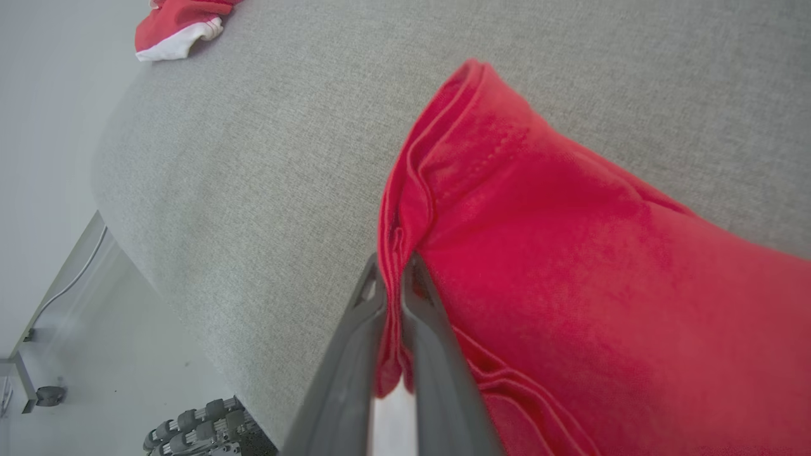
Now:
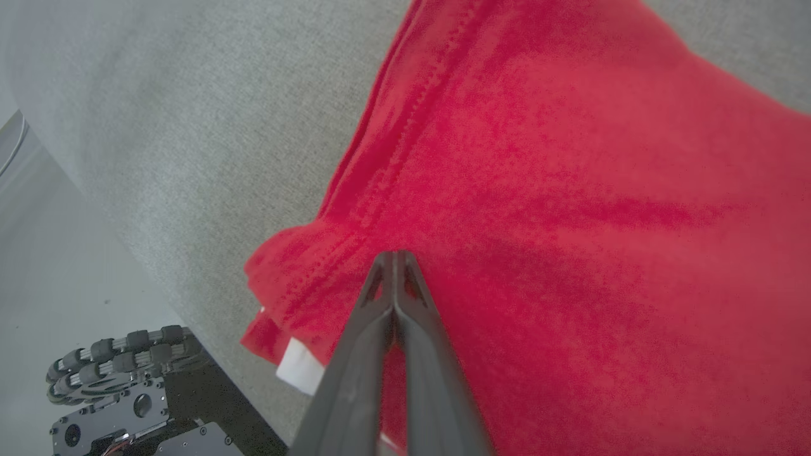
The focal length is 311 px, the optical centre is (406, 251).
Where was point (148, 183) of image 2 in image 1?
[212, 304]
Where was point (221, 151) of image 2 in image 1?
[265, 280]
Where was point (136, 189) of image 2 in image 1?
[203, 309]
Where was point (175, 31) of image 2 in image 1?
[220, 170]
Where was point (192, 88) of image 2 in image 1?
[238, 222]
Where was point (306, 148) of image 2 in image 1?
[331, 279]
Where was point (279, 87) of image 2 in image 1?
[305, 223]
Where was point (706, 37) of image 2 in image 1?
[685, 150]
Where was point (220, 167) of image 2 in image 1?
[265, 294]
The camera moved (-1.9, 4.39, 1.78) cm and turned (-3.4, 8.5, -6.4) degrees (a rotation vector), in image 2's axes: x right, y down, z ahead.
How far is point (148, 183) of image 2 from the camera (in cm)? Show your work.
In image 1: (212, 304)
Lens distortion: small
Without the rotation = (212, 304) rotated by (3.4, -8.5, 6.4) degrees = (138, 263)
Shift in y = 263 - 183 = 80 px
Pixels from centre = 263 - 251 = 12 px
Depth = (focal length · move down - pixels from centre · move ahead) / shift = (311 · 4.39 - 12 · 1.78) / 80 = (1365.29 - 21.36) / 80 = 1343.93 / 80 = 16.8 cm
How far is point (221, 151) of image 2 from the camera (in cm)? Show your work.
In image 1: (265, 280)
Lens distortion: small
Without the rotation = (265, 280) rotated by (3.4, -8.5, 6.4) degrees = (204, 243)
Shift in y = 243 - 151 = 92 px
Pixels from centre = 243 - 251 = -8 px
Depth = (focal length · move down - pixels from centre · move ahead) / shift = (311 · 4.39 - (-8) · 1.78) / 92 = (1365.29 - (-14.24)) / 92 = 1379.53 / 92 = 15.0 cm
